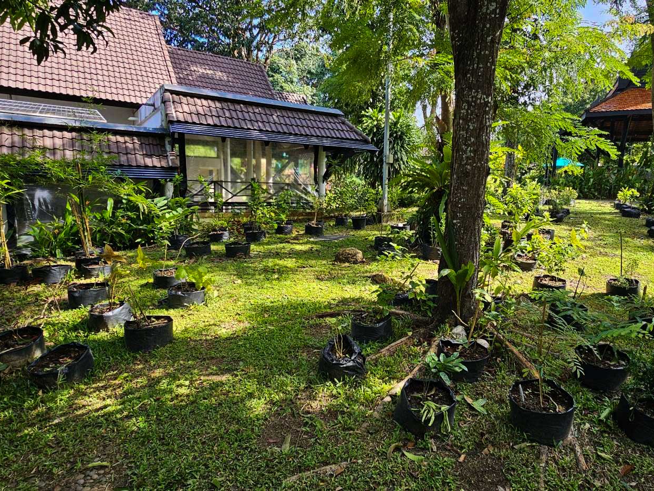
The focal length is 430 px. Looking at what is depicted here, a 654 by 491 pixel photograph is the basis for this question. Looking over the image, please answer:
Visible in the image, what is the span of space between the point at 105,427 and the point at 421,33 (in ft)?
28.4

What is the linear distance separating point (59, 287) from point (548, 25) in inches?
371

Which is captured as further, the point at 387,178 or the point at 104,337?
the point at 387,178

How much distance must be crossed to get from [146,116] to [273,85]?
21.4 m

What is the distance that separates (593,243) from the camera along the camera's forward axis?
324 inches

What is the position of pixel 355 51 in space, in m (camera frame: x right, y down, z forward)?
(0.61, -3.86, 8.45)

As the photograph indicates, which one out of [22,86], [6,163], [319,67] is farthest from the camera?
[319,67]

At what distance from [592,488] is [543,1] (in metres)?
8.61

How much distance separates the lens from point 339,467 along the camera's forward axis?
242cm

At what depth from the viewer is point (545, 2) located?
304 inches

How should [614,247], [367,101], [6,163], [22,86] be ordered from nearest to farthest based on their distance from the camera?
[6,163]
[614,247]
[22,86]
[367,101]

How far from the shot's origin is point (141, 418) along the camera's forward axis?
9.69 ft

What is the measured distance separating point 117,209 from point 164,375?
584 cm

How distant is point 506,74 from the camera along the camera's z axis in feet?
26.3

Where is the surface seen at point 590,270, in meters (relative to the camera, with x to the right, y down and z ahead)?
(4.25, 0.41, 6.38)

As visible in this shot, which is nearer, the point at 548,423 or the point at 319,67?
the point at 548,423

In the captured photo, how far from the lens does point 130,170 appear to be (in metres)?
8.74

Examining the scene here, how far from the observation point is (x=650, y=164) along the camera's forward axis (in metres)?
13.2

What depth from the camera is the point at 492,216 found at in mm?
8913

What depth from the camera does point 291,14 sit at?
6.76m

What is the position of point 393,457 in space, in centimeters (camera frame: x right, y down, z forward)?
(40, 124, 246)

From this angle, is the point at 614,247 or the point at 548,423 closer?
the point at 548,423

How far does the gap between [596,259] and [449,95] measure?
16.3 ft
